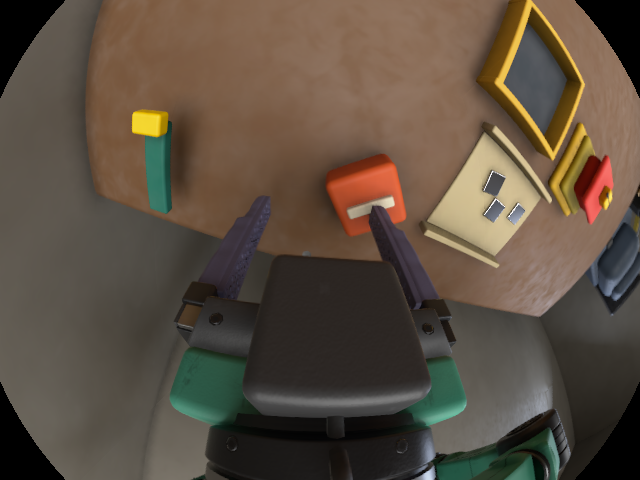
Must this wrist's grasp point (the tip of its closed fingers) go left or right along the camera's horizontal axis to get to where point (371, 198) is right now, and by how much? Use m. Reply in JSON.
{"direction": "right", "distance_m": 0.041}

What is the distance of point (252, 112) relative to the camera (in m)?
0.152

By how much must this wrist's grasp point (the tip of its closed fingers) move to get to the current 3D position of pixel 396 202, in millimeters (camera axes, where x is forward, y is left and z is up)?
(1, -64, 7)

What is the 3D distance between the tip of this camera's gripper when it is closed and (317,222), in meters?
0.060

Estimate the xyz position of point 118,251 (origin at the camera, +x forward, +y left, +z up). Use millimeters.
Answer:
(291, 413, -24)

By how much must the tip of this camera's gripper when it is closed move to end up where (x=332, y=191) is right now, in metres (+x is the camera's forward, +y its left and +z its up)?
(-0.002, -0.009, 0.014)

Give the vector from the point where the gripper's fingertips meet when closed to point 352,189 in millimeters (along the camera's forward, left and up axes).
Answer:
(-4, -25, 15)

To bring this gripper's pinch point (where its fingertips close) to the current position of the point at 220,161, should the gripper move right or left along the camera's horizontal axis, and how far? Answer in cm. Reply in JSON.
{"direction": "left", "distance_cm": 9.9}

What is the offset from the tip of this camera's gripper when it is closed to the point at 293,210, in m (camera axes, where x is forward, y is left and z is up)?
(0.050, 0.028, 0.006)

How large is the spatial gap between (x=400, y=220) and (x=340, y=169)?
0.230ft

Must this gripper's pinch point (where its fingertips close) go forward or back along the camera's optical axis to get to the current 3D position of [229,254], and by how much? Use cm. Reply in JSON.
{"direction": "back", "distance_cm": 7.1}

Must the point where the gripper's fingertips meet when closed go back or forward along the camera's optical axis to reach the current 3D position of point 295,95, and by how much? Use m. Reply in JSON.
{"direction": "back", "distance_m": 0.023}

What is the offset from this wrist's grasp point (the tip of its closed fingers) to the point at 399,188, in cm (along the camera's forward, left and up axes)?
(-0.6, -6.5, 1.8)

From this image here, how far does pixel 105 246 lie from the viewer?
24.7 centimetres

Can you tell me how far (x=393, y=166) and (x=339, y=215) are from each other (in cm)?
6.2

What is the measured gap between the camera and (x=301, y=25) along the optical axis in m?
0.103

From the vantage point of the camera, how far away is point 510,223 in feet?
0.674

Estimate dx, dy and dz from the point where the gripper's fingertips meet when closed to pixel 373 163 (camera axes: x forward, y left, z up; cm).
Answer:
(-0.8, -4.2, 3.7)

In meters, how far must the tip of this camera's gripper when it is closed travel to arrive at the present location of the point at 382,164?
0.061

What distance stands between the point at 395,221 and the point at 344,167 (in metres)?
0.066
